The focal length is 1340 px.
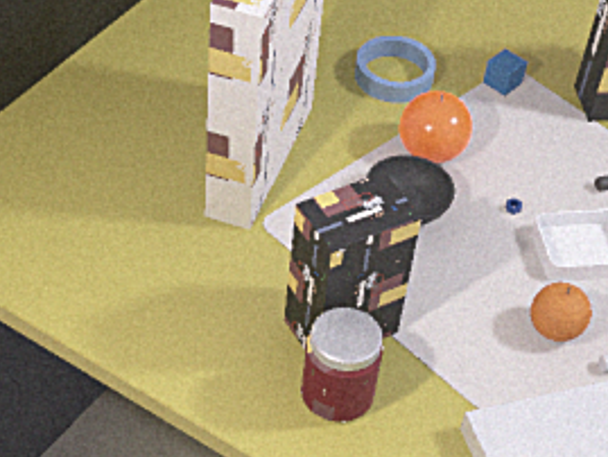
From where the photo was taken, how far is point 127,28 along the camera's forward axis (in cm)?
164.5

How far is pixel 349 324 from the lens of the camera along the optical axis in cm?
122.4

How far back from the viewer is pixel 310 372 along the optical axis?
122.7 centimetres

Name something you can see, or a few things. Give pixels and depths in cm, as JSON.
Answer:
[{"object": "tray", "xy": [584, 245], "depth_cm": 144.2}, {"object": "bowl", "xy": [419, 184], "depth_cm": 148.1}]

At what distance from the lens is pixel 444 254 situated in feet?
4.665

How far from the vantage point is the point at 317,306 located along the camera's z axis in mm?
1253

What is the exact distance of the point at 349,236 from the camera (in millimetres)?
1197

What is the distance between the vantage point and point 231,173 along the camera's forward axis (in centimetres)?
137.8

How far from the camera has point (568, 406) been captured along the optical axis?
49.57 inches
